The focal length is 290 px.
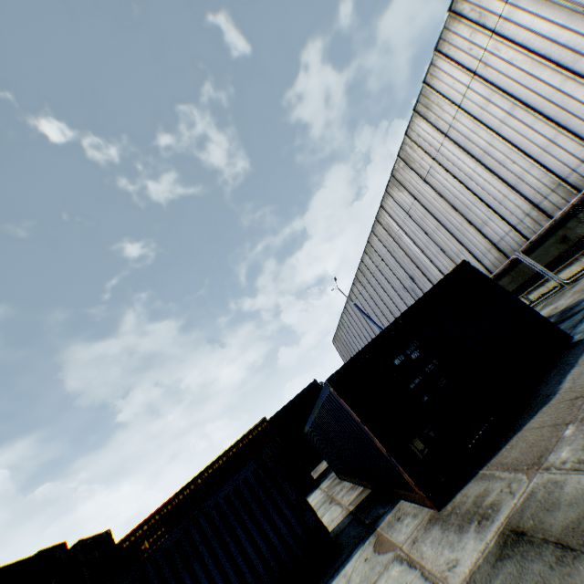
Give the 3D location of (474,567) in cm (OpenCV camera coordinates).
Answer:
(224, 337, 358)

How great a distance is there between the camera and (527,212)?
1354cm

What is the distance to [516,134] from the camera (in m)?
12.7

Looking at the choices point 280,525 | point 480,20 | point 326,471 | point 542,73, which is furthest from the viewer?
point 326,471

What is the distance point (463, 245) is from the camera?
17.5m

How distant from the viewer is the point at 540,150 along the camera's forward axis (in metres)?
12.2

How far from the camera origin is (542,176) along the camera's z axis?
1247 cm

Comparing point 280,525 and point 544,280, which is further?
point 544,280

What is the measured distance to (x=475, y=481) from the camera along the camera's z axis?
5.13 metres

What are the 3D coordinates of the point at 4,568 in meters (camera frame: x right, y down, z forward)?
(-1.82, 1.74, 1.84)

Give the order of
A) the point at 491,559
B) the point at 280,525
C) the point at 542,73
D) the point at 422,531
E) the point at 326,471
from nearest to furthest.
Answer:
the point at 491,559, the point at 422,531, the point at 280,525, the point at 542,73, the point at 326,471

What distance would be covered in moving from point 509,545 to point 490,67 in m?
16.8

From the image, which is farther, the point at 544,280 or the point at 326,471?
the point at 326,471

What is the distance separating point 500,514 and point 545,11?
52.0 ft

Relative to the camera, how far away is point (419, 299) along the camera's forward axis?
7.45 metres

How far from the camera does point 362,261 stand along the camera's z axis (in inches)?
1156

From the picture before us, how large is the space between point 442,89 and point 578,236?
31.4 feet

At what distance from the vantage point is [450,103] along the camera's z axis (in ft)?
48.5

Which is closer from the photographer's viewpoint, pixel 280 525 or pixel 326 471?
pixel 280 525

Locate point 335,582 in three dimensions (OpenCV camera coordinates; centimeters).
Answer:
(91, 610, 613)

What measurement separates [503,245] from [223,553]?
17.5 m

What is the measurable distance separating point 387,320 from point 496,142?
18503mm

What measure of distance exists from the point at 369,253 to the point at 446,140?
41.7ft
